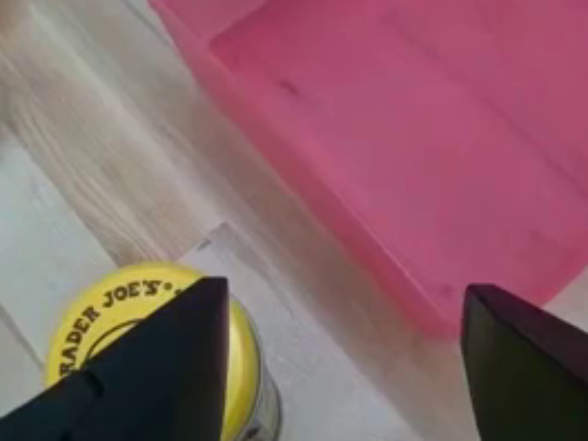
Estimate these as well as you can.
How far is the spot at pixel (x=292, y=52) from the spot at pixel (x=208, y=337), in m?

Close to 0.244 meters.

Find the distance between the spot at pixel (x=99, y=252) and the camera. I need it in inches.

Around 11.2 inches.

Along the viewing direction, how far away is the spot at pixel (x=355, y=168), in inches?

Maybe 11.6 inches.

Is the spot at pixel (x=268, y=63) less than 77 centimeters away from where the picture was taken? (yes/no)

yes

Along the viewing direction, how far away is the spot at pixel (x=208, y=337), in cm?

It's roughly 8.8 centimeters from the lens.

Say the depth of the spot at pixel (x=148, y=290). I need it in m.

It's 0.167 meters away.

